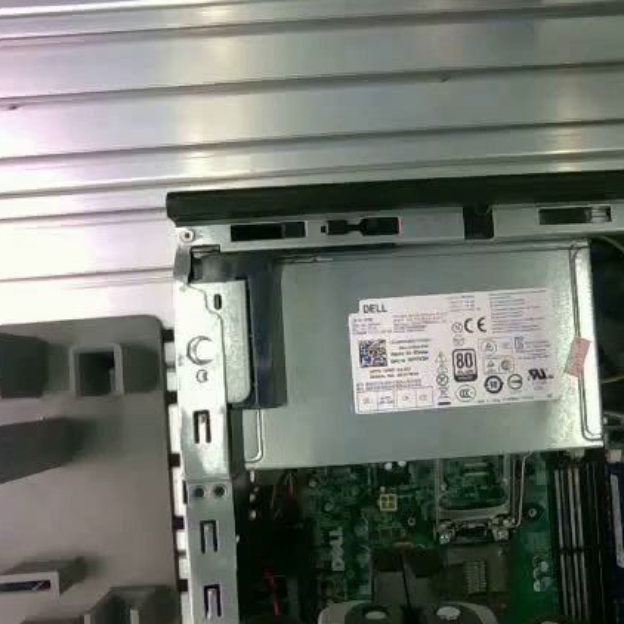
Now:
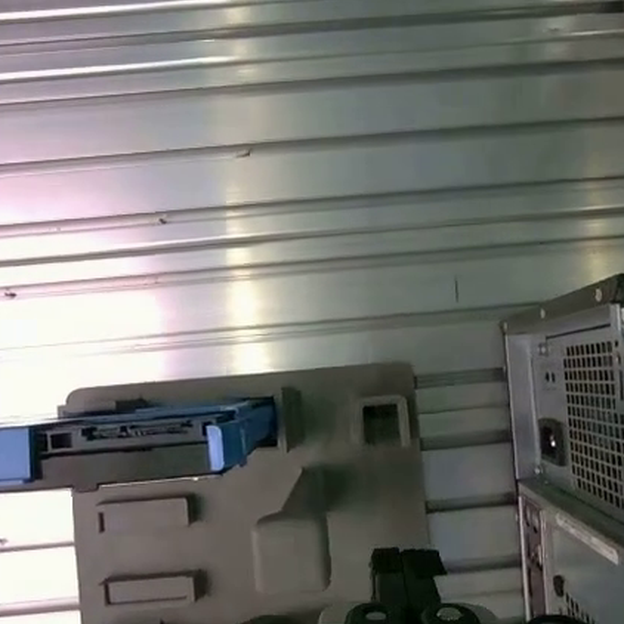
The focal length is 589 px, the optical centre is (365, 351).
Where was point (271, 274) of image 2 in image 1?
[26, 227]
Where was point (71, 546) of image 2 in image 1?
out of view
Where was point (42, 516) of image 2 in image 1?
out of view
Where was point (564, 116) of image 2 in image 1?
[323, 73]
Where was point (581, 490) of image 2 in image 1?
hidden
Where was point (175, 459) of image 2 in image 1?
out of view
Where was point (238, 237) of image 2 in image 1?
out of view
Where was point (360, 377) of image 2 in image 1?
[105, 330]
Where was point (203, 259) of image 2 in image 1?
out of view
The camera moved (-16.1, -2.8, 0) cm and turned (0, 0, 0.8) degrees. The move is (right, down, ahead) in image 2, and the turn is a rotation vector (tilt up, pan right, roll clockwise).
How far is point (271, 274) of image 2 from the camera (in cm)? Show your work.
Same point in image 1: (26, 227)
Lens distortion: small
Corrected for the turn = (26, 227) rotated by (0, 0, -0.8) degrees = (24, 232)
Parallax in x = 24 - 271 = -247 px
Pixels from centre = 24 - 365 = -341 px
Depth = (focal length × move right - pixels from centre × move ahead) / parallax = (589 × (-16.1) - (-341) × 0) / (-247) = (-9482.9 - 0) / (-247) = -9482.9 / (-247) = 38.4 cm
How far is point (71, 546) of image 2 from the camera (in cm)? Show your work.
Same point in image 1: out of view, so can't triangulate
Estimated depth ≈ 36.6 cm
